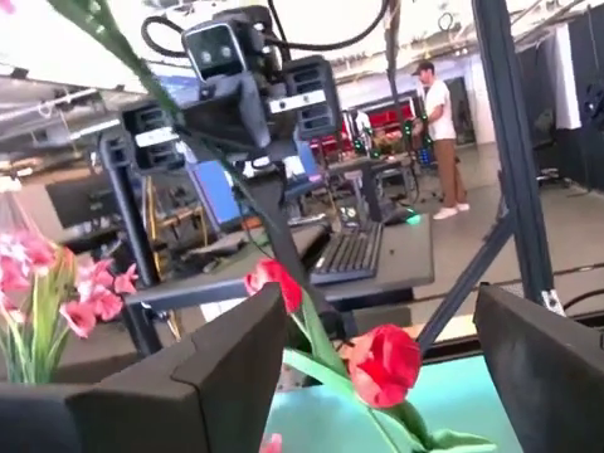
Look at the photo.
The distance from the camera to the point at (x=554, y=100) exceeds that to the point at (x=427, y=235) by 279 cm.
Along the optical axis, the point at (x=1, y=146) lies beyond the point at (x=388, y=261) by 411 cm.
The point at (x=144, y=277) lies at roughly 114 cm from the camera.
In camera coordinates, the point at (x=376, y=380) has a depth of 16 cm.
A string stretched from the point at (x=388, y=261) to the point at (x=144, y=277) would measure 65 cm.
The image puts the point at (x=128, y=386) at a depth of 6 cm.
